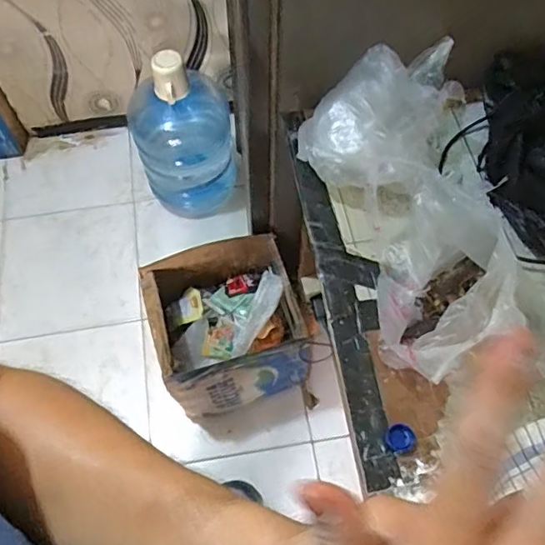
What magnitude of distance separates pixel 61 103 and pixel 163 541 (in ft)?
5.50

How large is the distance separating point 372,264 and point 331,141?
176 millimetres

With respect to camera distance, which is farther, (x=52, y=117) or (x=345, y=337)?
(x=52, y=117)

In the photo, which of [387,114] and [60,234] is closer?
[387,114]

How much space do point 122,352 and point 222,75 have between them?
0.84 metres

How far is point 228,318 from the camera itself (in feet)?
4.33

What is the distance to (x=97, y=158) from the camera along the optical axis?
1752 millimetres

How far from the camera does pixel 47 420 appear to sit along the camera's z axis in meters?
0.34

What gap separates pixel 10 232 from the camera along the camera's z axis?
1.66m

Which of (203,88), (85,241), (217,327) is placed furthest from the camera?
(85,241)

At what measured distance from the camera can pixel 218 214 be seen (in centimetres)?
162.5

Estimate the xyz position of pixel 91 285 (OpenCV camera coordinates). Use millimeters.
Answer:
(-515, 37, 1590)

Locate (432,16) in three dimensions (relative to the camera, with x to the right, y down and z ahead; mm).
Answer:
(243, -390, 851)

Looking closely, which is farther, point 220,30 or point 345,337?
point 220,30

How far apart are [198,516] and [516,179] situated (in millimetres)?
651

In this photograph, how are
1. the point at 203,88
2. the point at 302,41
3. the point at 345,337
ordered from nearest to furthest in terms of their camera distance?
the point at 345,337, the point at 302,41, the point at 203,88

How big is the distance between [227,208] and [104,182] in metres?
0.41

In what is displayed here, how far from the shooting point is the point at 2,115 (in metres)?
1.65

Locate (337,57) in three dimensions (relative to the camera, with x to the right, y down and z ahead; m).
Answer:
(0.104, -0.347, 0.901)

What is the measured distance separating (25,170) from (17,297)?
0.44m

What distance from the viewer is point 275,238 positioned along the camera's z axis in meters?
1.29

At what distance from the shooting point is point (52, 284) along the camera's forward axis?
1.59m

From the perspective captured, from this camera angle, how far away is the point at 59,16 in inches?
56.72
